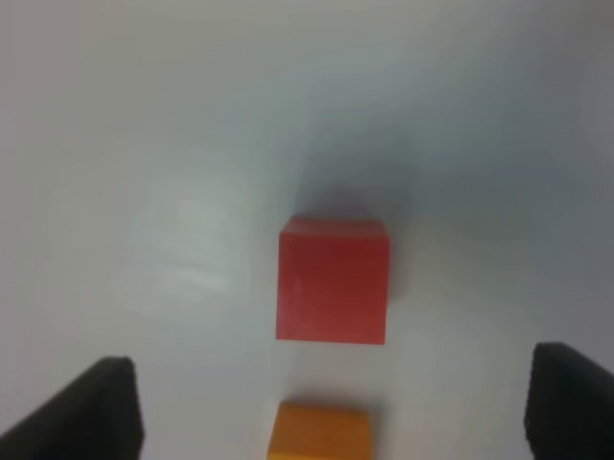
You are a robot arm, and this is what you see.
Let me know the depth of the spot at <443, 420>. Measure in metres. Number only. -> 0.253
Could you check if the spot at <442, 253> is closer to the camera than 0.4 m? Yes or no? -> yes
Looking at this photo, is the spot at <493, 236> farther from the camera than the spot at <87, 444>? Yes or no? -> yes
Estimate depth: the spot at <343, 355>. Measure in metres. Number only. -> 0.252
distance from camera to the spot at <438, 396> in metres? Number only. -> 0.252
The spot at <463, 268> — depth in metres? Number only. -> 0.242
